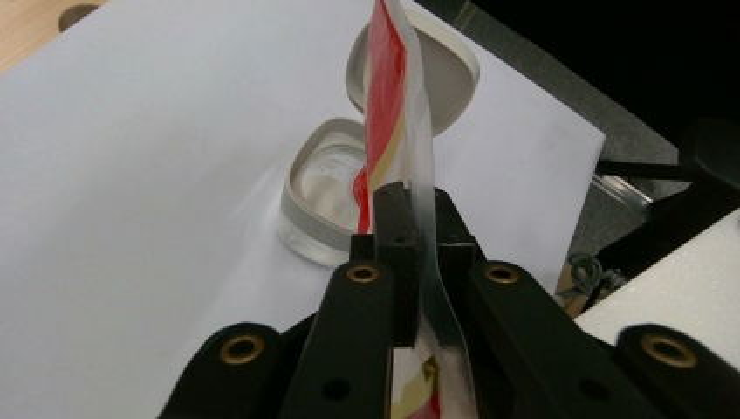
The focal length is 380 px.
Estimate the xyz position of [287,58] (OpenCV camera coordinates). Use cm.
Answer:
(-8.3, -15.1, 37.6)

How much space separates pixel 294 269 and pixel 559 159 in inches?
12.43

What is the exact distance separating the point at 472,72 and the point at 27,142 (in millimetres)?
330

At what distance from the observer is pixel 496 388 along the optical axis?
0.069 m

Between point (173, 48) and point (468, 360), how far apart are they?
1.256ft

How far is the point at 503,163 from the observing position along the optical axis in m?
0.403

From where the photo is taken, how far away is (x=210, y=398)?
0.052m

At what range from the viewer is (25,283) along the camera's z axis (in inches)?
10.20

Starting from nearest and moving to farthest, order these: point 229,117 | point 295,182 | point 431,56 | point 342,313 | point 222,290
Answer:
1. point 342,313
2. point 431,56
3. point 295,182
4. point 222,290
5. point 229,117

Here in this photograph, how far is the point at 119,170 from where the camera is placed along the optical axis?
0.984 feet

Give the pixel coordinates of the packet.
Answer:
(397, 112)

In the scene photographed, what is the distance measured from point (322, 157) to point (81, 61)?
0.240 meters

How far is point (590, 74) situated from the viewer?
1.090 meters

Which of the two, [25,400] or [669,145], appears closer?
[25,400]

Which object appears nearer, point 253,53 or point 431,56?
point 431,56

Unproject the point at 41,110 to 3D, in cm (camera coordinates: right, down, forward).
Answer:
(-26.2, -7.9, 29.9)

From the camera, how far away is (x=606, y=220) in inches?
48.51

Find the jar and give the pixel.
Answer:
(323, 198)

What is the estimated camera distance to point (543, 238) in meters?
0.388
